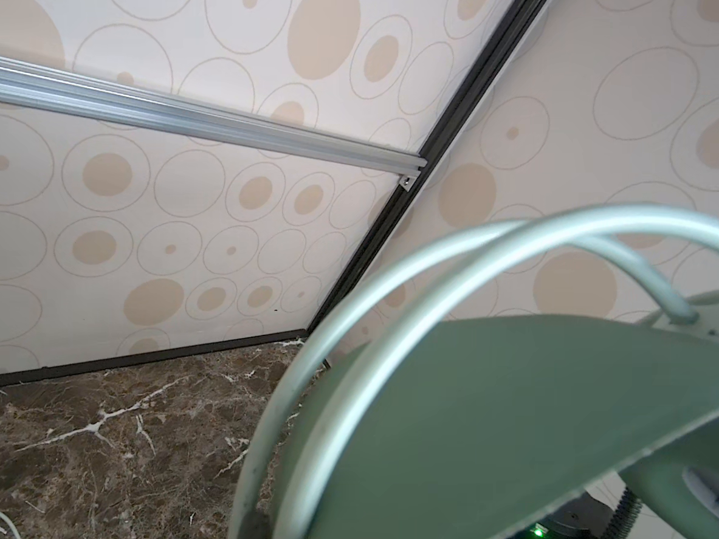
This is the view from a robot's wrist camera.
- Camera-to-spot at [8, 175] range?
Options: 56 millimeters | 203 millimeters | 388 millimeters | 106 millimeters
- 388 millimeters
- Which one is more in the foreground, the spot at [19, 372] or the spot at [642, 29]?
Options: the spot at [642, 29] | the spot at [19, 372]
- the spot at [19, 372]
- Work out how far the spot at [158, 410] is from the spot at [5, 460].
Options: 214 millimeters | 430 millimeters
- 214 millimeters
